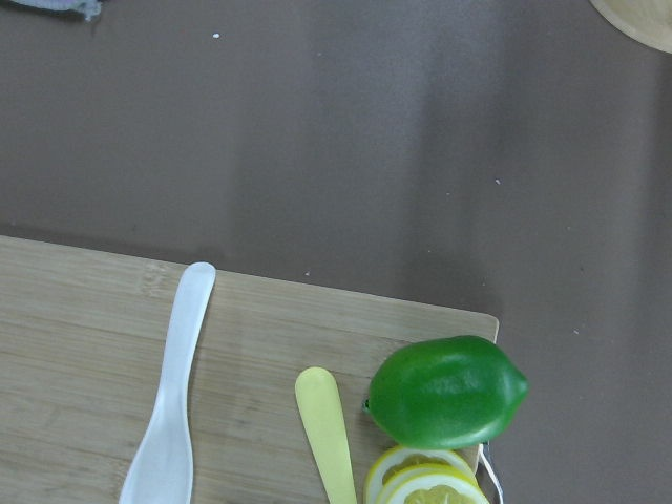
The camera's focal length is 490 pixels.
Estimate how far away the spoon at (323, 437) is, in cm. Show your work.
True size ≈ 1.9 cm
Endpoints: (309, 440), (346, 433)
Size in pixels = √((346 − 309)² + (440 − 433)²) = 38 px
Distance = focal length × true size ÷ size in pixels = 490 × 1.9 ÷ 38 = 24.5 cm
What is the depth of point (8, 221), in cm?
29.1
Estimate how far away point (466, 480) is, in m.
0.237
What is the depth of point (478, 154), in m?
0.269
